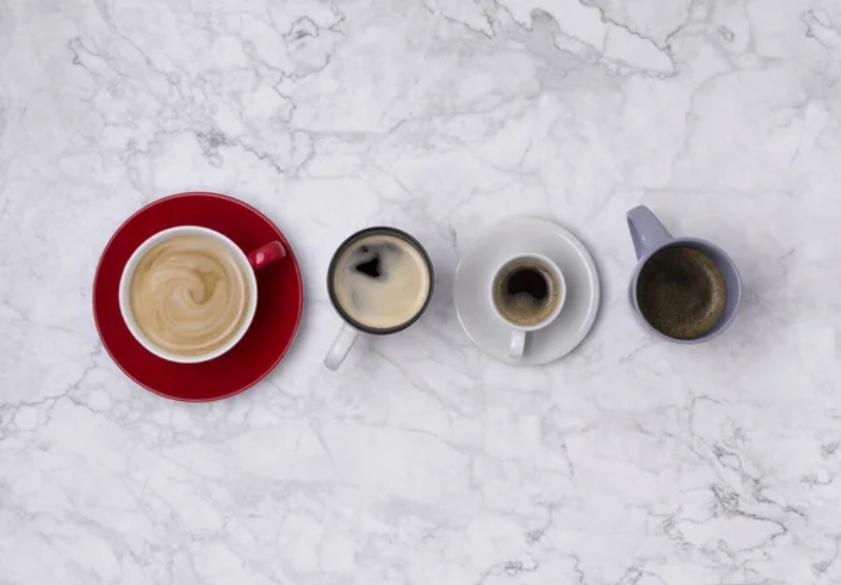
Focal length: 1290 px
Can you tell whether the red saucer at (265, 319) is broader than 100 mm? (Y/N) Y
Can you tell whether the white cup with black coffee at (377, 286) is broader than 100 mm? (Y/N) N
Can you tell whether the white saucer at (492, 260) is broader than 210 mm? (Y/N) N
